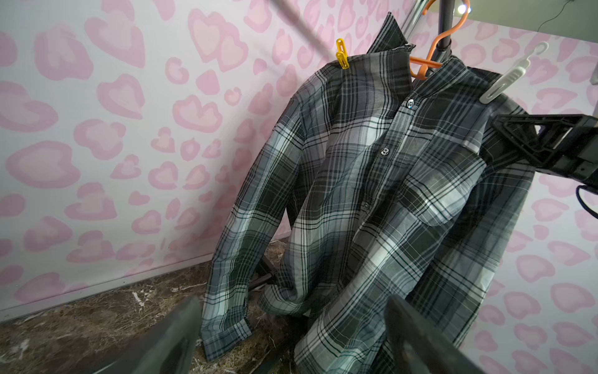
Query: left or right: the white clothespin at [511, 73] position relative to gripper in the image?
A: left
B: right
Result: B
Query: Is the plaid cloth at [399, 183] horizontally offset to the right of the gripper?
A: No
B: Yes
Result: B
Query: Is the yellow clothespin at [341, 55] over to the left of my hand?
A: Yes
B: No
Result: B
Query: For the plaid cloth at [399, 183] to reach the white clothespin at [511, 73], which vertical direction in the image does it need to move?
A: down
B: up
Result: B
Query: Relative to the photo, should the plaid cloth at [399, 183] be pushed down or up so it arrives at the yellow clothespin at [341, 55]?
A: down
B: up
Result: B
Query: Does a forward move of 5 in take the gripper's fingertips past the plaid cloth at [399, 183]?
A: No
B: Yes
Result: A
Query: Would the fingertips move past the white clothespin at [511, 73] with the gripper advancing 6.1 in?
A: No
B: Yes
Result: A
